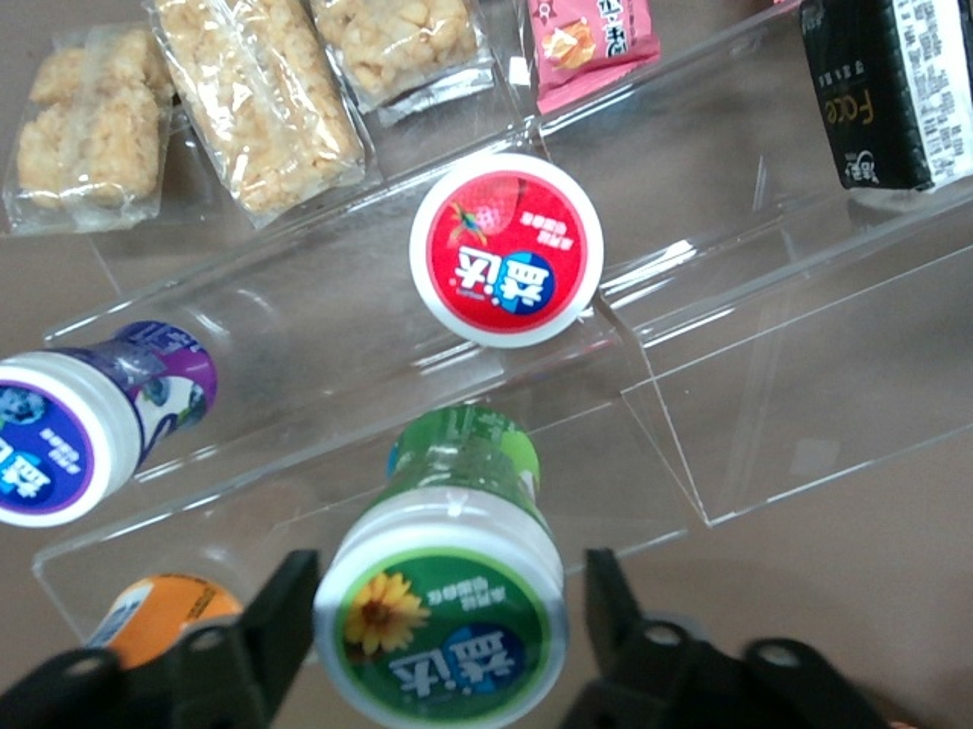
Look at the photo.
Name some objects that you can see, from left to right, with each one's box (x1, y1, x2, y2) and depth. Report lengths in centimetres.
wrapped rice cracker snack: [5, 24, 173, 234], 26.5 cm
clear acrylic display stand: [35, 2, 973, 638], 34.0 cm
orange bottle: [87, 574, 242, 668], 18.9 cm
wrapped rice cracker snack: [146, 0, 366, 226], 26.7 cm
wrapped rice cracker snack: [312, 0, 493, 112], 25.4 cm
pink snack packet: [526, 0, 661, 114], 24.6 cm
black box: [800, 0, 973, 190], 18.0 cm

